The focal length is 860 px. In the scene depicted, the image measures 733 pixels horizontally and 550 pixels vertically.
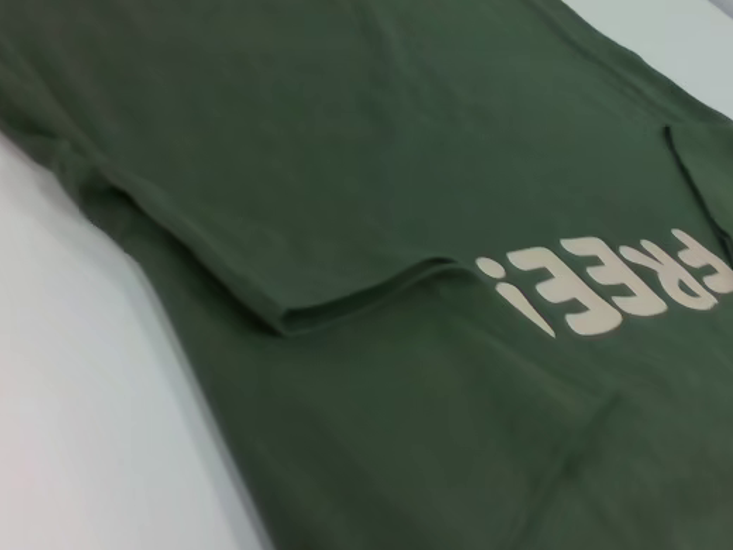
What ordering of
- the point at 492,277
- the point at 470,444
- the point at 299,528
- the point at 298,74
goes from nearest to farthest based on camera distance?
the point at 299,528 → the point at 470,444 → the point at 492,277 → the point at 298,74

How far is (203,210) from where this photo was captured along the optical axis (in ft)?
1.044

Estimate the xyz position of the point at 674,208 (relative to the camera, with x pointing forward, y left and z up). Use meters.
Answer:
(0.498, -0.179, 0.039)

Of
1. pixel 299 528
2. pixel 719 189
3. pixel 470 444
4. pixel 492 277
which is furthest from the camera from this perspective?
pixel 719 189

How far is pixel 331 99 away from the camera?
17.13 inches

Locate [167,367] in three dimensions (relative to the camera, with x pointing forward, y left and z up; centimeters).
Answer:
(26.2, 6.0, -2.8)

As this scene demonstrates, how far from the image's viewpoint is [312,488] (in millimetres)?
246

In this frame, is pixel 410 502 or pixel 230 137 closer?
pixel 410 502

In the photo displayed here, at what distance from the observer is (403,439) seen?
27.3 cm

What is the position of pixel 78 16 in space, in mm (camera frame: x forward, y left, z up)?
(400, 131, 118)

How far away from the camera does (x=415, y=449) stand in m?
0.271

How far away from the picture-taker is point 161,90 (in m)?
0.378

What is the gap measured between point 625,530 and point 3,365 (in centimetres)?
19.9

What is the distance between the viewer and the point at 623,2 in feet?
2.679

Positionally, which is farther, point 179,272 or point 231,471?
point 179,272

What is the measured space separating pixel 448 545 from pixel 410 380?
64 mm

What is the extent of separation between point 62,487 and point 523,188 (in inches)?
11.43

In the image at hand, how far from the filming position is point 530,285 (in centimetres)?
37.6

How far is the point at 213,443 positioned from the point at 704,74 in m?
0.631

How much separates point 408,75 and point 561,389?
0.239 meters

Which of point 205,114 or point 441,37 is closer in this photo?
point 205,114

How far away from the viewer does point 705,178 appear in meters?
0.548

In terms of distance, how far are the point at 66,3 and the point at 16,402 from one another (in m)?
0.239
